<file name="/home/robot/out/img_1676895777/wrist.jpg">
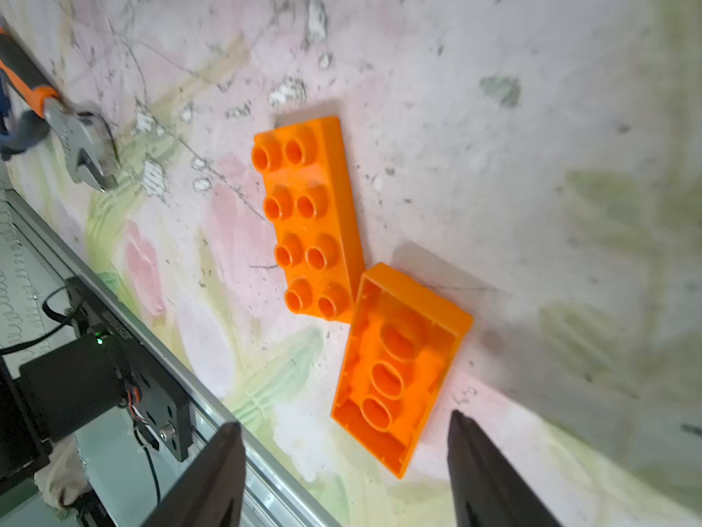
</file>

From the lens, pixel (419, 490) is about 0.15 m away.
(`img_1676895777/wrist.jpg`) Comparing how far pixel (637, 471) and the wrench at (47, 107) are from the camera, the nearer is pixel (637, 471).
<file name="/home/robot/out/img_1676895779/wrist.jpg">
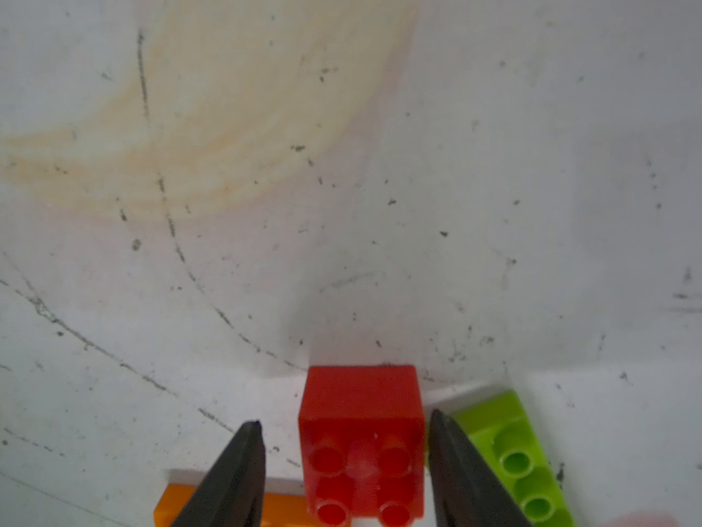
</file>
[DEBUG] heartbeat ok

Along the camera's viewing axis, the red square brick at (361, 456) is 0.09 m out.
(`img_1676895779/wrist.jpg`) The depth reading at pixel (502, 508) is 0.07 m.
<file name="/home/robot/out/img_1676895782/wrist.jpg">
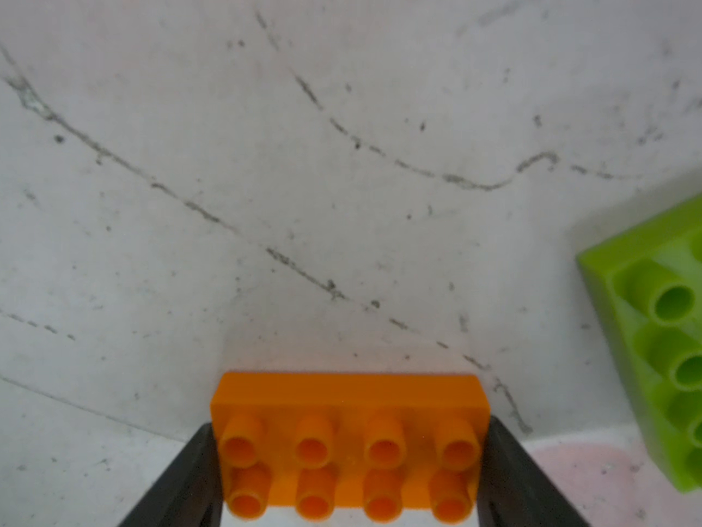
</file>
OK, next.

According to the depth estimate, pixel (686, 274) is 0.07 m from the camera.
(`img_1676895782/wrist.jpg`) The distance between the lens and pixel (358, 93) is 0.07 m.
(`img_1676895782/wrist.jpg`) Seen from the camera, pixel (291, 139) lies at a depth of 0.07 m.
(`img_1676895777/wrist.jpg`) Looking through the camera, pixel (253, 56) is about 0.12 m away.
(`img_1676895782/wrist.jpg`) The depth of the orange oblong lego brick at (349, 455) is 0.09 m.
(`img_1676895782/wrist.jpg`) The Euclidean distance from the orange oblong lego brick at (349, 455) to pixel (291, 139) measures 0.07 m.
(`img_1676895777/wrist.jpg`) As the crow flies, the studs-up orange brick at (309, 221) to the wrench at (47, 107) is 0.24 m.
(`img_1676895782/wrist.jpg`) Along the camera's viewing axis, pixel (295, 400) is 0.09 m out.
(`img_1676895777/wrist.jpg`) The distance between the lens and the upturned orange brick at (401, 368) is 0.11 m.
